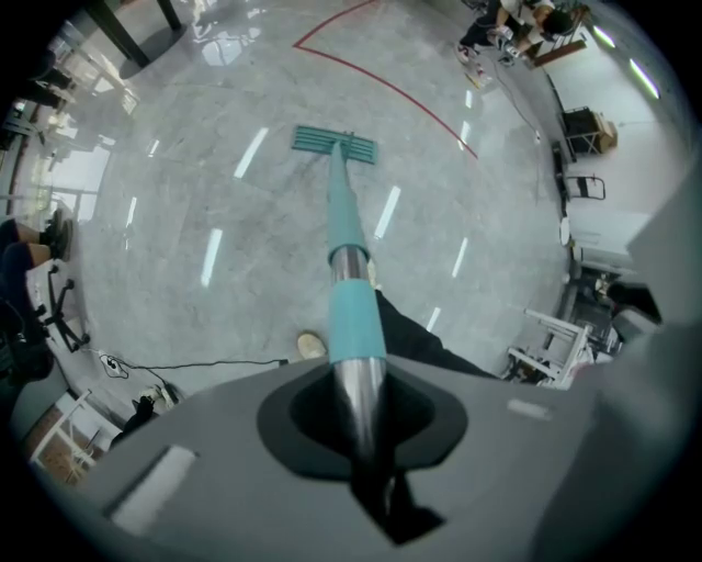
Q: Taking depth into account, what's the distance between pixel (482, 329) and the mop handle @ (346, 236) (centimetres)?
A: 144.5
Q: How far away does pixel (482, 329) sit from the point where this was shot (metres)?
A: 1.044
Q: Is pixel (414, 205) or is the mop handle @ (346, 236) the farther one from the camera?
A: pixel (414, 205)
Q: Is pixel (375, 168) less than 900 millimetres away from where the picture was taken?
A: Yes.
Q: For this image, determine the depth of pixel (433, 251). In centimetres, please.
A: 75.9
